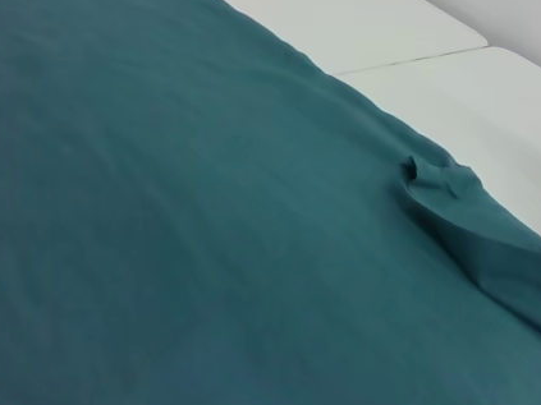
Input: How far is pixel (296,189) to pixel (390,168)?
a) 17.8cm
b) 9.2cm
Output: b
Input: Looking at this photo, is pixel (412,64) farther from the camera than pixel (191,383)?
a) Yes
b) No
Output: a
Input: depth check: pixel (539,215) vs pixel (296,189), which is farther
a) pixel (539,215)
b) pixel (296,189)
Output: a
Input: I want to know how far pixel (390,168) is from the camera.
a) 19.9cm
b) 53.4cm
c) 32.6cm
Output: b
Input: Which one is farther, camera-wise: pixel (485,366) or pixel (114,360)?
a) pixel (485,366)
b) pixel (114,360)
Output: a
